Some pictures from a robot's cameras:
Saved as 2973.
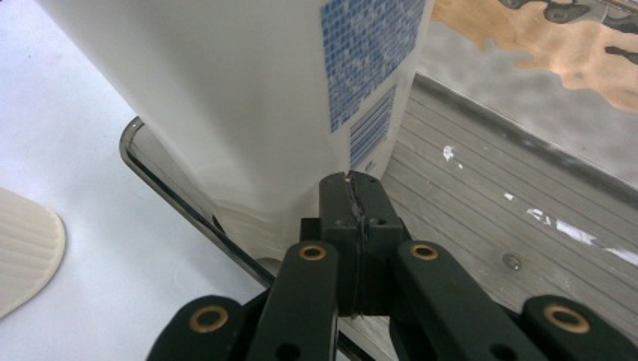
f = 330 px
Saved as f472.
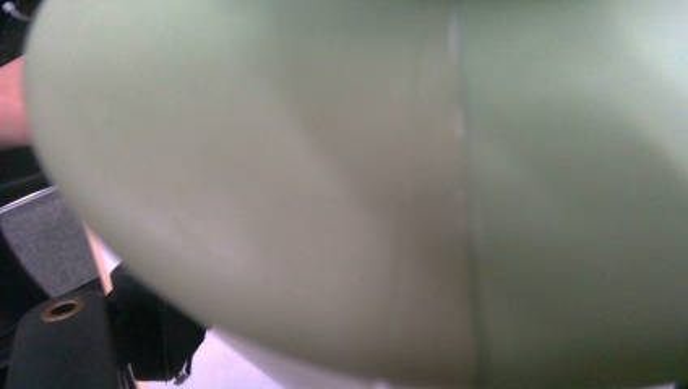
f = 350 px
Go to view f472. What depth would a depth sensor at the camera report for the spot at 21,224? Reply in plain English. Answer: About 0.953 metres.
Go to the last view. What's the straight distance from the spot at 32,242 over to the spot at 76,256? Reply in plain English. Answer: Best guess: 0.137 metres.
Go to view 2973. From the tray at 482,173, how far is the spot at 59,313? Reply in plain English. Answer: I get 0.219 metres.
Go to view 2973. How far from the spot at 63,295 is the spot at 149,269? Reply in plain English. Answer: roughly 0.041 metres
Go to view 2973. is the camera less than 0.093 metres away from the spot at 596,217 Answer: No
